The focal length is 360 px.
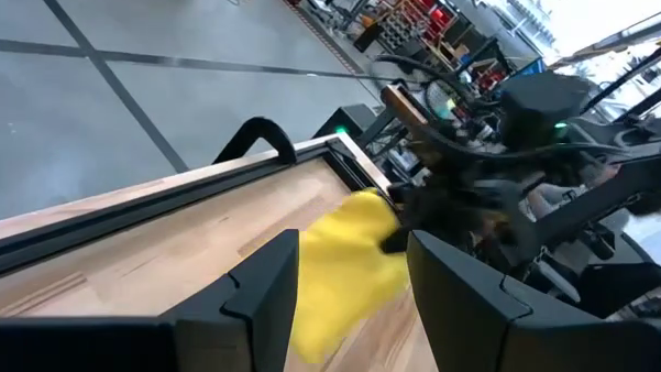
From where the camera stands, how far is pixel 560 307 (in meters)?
0.063

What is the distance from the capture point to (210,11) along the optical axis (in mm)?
2891

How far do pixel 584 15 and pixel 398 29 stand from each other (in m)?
2.050

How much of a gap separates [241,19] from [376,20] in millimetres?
2218

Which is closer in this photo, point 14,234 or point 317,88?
point 14,234

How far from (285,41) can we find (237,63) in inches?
47.45

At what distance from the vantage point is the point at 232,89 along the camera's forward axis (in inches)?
90.83

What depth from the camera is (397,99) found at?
1.571m

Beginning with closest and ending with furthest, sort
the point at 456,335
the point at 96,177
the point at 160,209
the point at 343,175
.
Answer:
the point at 456,335 < the point at 160,209 < the point at 343,175 < the point at 96,177

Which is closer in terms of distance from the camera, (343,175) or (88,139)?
(343,175)

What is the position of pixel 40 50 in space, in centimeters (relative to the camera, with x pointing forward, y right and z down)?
(145.7, -121.1, -56.7)

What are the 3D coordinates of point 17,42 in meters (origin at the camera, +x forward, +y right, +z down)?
(1.405, -1.261, -0.578)

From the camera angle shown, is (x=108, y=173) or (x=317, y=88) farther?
(x=317, y=88)

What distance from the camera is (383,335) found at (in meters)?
0.461

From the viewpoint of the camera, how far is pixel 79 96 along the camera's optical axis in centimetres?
143.4

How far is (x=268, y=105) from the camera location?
8.195ft

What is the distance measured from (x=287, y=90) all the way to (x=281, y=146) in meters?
2.457

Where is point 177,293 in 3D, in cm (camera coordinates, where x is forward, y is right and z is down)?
(31.5, -13.6, 9.6)

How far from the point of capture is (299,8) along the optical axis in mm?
4682

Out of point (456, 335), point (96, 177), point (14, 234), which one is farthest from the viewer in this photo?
point (96, 177)

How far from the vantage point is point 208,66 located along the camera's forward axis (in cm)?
229.3

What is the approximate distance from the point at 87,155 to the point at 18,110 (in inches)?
10.21

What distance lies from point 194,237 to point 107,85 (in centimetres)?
157.4
